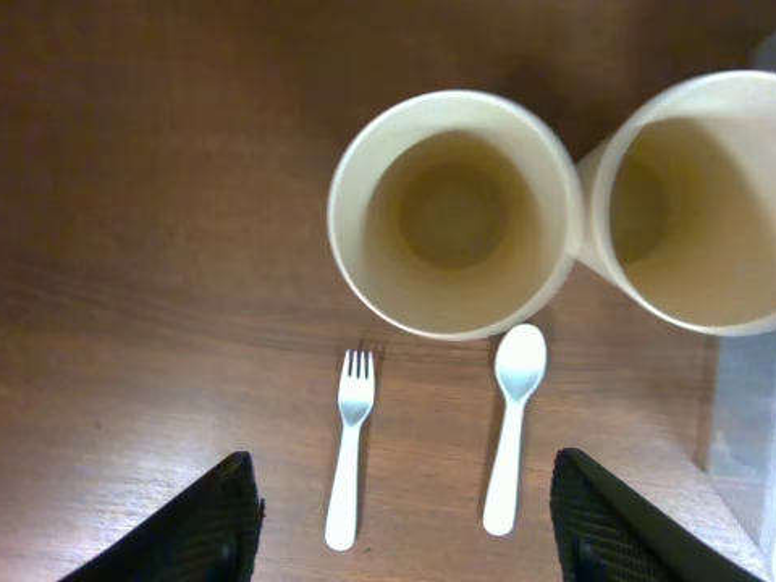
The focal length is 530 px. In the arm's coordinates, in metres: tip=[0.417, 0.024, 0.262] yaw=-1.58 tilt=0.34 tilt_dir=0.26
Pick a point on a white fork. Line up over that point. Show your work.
White fork: pixel (356, 390)
Spot straight below the gripper: (434, 346)
Gap right in the picture: about -0.064 m
Gap up in the picture: about -0.073 m
Picture right, in the arm's axes = (cos(yaw), sin(yaw)) = (cos(-1.58), sin(-1.58)) = (-0.009, -1.000)
Picture up, in the arm's axes = (-sin(yaw), cos(yaw)) = (1.000, -0.009)
Move = gap right * picture right + gap up * picture up = -0.064 * (-0.009, -1.000) + (-0.073) * (1.000, -0.009) = (-0.072, 0.065) m
New position = tip + move = (0.417, 0.024) + (-0.072, 0.065) = (0.345, 0.089) m
Length of the move = sqrt((-0.072)^2 + 0.065^2) = 0.097 m
Lined up to begin with (within 0.02 m)? 0.097 >= 0.02, so no
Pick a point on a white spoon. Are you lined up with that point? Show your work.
White spoon: pixel (522, 348)
Spot straight below the gripper: (434, 346)
Gap right in the picture: about 0.052 m
Gap up in the picture: about -0.038 m
Picture right, in the arm's axes = (cos(yaw), sin(yaw)) = (cos(-1.58), sin(-1.58)) = (-0.009, -1.000)
Picture up, in the arm's axes = (-sin(yaw), cos(yaw)) = (1.000, -0.009)
Move = gap right * picture right + gap up * picture up = 0.052 * (-0.009, -1.000) + (-0.038) * (1.000, -0.009) = (-0.038, -0.052) m
New position = tip + move = (0.417, 0.024) + (-0.038, -0.052) = (0.379, -0.028) m
Length of the move = sqrt((-0.038)^2 + (-0.052)^2) = 0.064 m
Lined up (within 0.02 m)? 0.064 >= 0.02, so no
